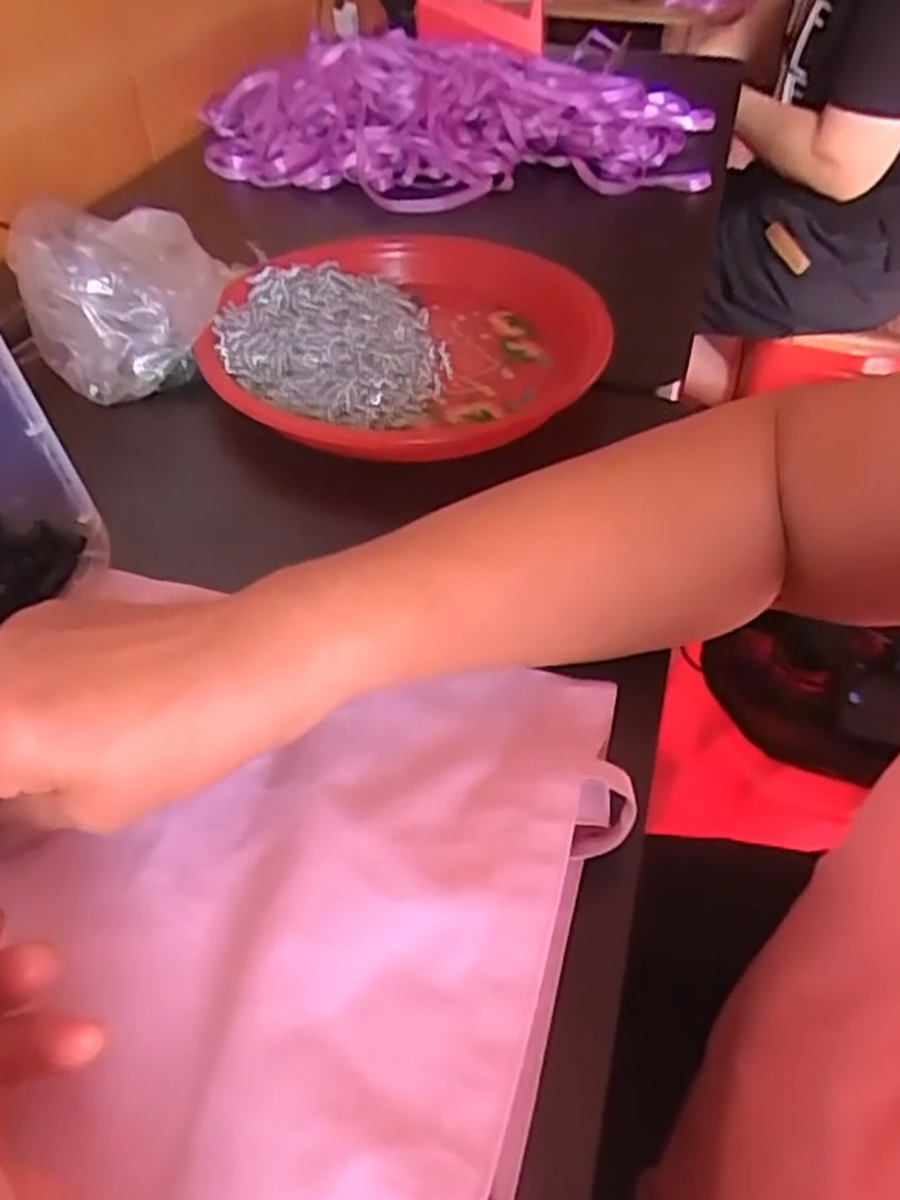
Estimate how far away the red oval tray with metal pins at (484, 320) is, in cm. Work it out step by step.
Edges: (195, 348), (613, 348)
True size ≈ 25.0 cm
Size in the image = 613 - 195 = 418 px
Focal length ≈ 870 px
Distance from the camera = focal length * true size / size in the image = 870 * 25.0 / 418 = 52.0 cm
